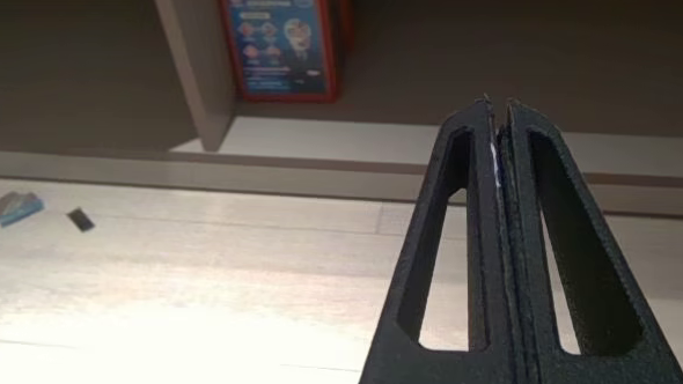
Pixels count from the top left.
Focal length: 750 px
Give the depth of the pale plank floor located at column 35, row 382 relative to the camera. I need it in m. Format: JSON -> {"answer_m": 0.881}
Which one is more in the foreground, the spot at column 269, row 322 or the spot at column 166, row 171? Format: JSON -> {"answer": "spot at column 269, row 322"}
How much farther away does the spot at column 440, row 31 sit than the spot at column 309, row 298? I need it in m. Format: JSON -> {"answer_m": 0.209}
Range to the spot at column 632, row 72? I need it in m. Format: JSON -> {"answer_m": 1.010}
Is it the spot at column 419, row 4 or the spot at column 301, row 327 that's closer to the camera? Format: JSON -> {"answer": "spot at column 301, row 327"}
